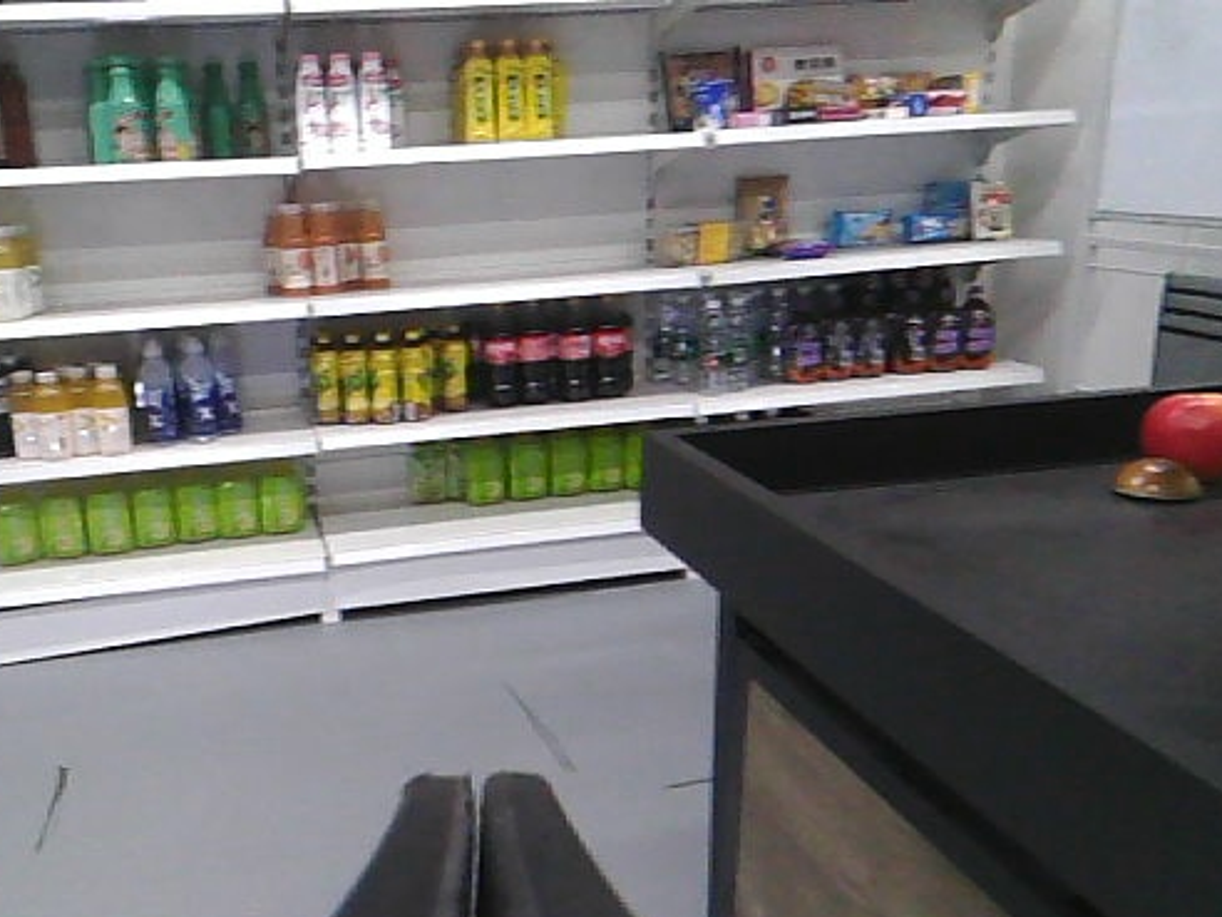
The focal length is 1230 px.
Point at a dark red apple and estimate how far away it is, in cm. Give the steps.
Position in the image: (1200, 433)
Edges: (1197, 393), (1197, 473)
Span in pixels = 473 − 393 = 80 px
Actual span ≈ 7.5 cm
Depth = focal length × actual span ÷ span in pixels = 1230 × 7.5 ÷ 80 = 115.3 cm
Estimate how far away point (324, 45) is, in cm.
274.5
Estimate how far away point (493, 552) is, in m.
2.816
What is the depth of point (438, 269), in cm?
295.4
